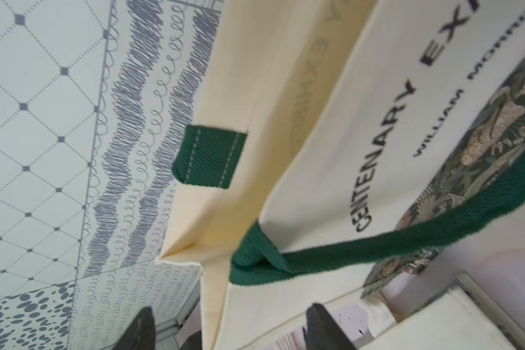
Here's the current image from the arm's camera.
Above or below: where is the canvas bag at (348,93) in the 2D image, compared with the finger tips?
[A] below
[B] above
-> B
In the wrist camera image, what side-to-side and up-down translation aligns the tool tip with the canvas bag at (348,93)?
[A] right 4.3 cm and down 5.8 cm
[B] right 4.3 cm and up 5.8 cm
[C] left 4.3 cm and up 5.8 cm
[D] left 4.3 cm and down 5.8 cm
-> B
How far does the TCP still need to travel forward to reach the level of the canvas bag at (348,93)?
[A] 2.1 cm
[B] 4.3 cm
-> B
